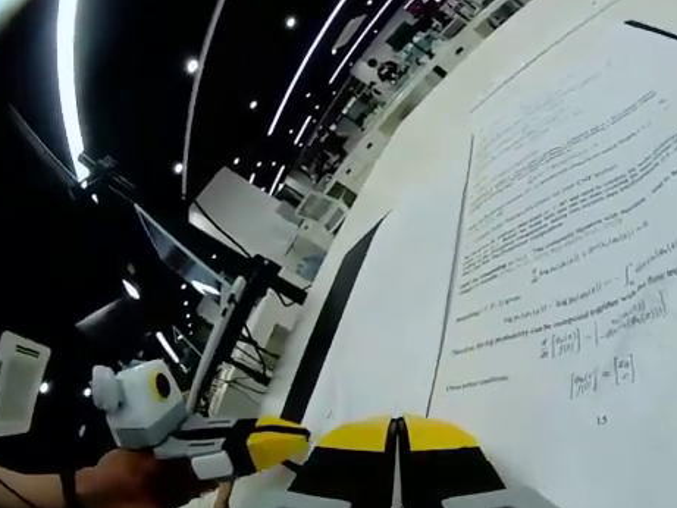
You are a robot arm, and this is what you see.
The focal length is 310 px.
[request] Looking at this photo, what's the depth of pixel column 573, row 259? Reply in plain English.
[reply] The depth is 8.7cm.
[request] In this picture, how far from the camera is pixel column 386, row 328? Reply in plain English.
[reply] Its depth is about 20.4cm.
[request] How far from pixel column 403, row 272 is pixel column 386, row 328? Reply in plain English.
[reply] It's about 5.1cm.
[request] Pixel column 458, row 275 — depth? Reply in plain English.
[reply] It's about 15.7cm away.
